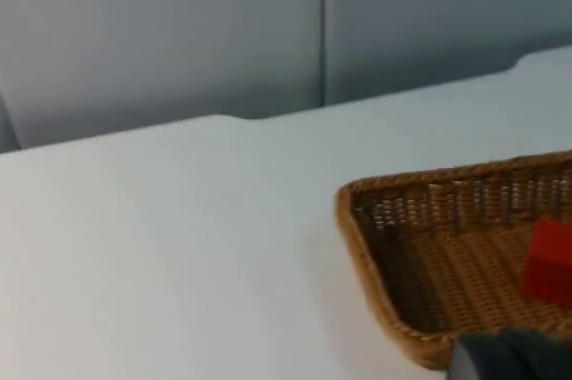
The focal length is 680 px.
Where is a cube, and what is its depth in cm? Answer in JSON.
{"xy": [561, 262], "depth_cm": 54.5}
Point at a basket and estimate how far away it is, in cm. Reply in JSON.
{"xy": [363, 250], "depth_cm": 56.3}
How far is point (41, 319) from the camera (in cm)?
60.0
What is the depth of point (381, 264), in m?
0.617
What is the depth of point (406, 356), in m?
0.543
